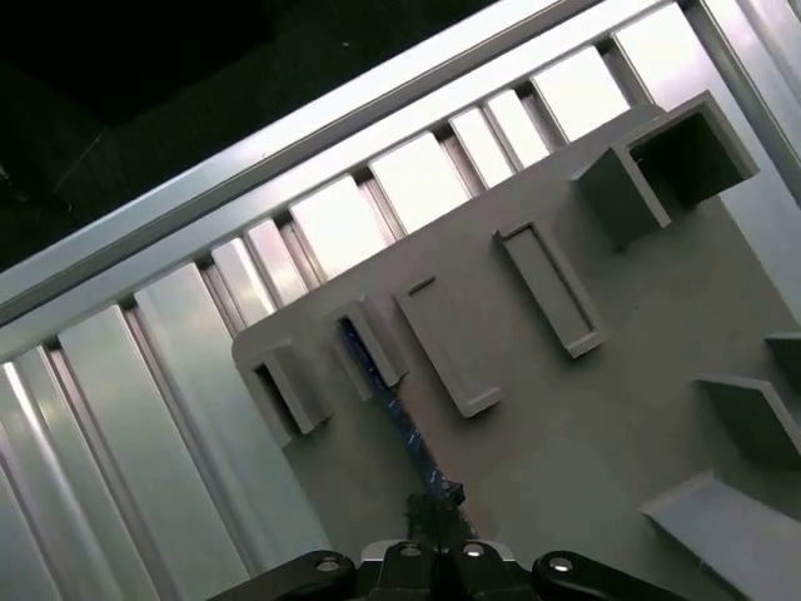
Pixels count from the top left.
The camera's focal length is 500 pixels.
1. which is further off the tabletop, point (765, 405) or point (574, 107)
point (765, 405)
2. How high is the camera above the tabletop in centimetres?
21 centimeters
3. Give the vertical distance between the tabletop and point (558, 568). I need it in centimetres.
10 centimeters
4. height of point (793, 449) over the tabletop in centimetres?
4 centimeters
